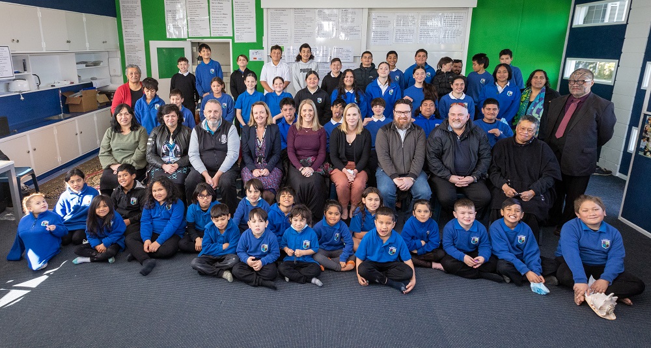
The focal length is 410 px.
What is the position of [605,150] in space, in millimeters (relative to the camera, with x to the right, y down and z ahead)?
(4126, -346, 6070)

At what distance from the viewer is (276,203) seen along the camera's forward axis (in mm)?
3525

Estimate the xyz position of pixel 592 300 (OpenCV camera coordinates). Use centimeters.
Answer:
(180, 86, 277)

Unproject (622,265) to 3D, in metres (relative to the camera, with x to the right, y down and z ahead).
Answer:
(2.07, 0.64, 2.87)

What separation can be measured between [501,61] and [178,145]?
4581mm

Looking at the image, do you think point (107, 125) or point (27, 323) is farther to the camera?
point (107, 125)

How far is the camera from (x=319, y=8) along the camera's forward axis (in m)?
6.91

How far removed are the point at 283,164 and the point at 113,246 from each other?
5.93 feet

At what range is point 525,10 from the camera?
6742 millimetres

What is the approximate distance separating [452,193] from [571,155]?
3.88ft

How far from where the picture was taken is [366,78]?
5.80 meters

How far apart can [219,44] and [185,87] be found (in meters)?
2.17

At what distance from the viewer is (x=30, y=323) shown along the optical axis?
2602mm

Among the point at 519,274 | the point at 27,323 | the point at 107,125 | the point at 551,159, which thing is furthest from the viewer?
the point at 107,125

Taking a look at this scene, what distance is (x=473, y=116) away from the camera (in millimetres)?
4648

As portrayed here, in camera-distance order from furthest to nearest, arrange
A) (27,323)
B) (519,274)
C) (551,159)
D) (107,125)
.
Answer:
(107,125), (551,159), (519,274), (27,323)

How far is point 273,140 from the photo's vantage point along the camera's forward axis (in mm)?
4293

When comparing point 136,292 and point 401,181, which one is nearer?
point 136,292

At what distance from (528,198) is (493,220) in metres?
0.36

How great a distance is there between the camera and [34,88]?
18.0ft

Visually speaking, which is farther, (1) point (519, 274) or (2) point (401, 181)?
(2) point (401, 181)

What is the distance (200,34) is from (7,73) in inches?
125

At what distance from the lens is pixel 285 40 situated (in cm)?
713
